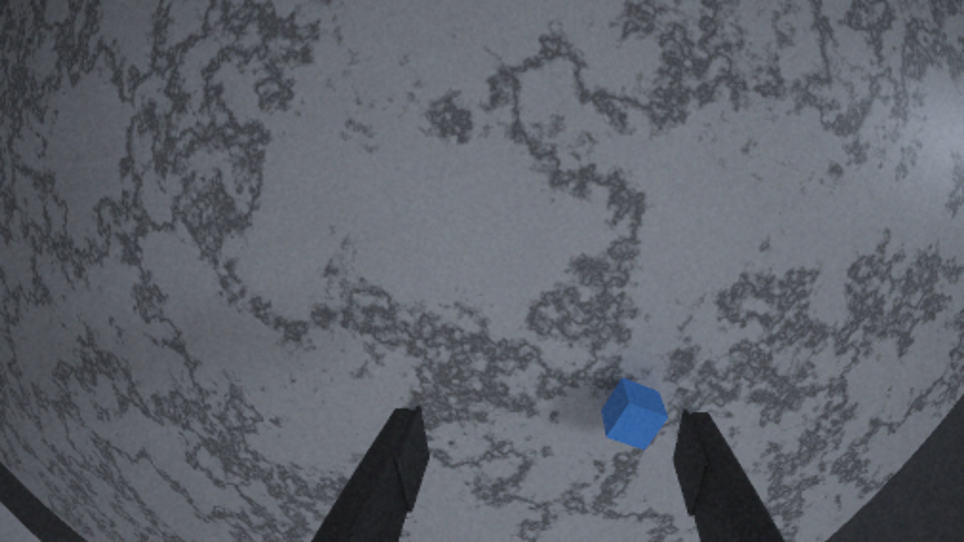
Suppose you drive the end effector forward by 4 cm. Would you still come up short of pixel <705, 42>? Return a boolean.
True
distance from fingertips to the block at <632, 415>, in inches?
Around 3.7 in.
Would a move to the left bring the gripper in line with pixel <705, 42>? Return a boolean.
False
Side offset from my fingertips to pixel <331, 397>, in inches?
4.5 in left.
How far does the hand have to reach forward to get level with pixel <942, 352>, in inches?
Around 3.9 in.
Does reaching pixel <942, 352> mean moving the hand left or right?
Right.
